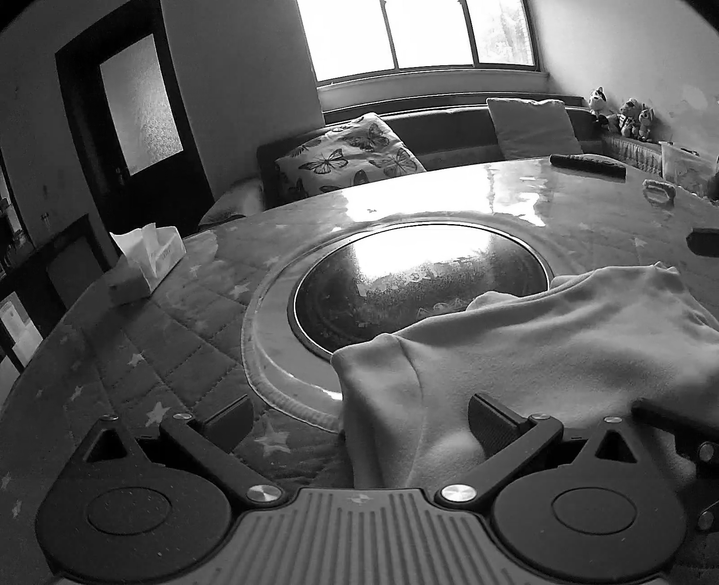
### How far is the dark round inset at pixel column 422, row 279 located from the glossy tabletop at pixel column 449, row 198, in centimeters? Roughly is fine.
21cm

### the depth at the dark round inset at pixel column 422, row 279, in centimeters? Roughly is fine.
29cm

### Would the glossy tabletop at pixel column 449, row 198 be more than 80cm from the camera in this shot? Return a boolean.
false

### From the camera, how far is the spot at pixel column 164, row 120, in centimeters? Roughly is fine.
174cm

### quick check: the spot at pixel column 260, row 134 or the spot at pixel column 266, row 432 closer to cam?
the spot at pixel column 266, row 432

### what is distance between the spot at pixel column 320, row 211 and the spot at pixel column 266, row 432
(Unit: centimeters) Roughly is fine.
38cm

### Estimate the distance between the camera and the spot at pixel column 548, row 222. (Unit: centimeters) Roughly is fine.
33cm

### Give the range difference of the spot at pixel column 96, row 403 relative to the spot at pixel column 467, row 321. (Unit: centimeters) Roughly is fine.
4cm

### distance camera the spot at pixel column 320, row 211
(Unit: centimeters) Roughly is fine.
49cm

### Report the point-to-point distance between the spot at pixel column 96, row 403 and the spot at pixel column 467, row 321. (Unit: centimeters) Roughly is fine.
32cm

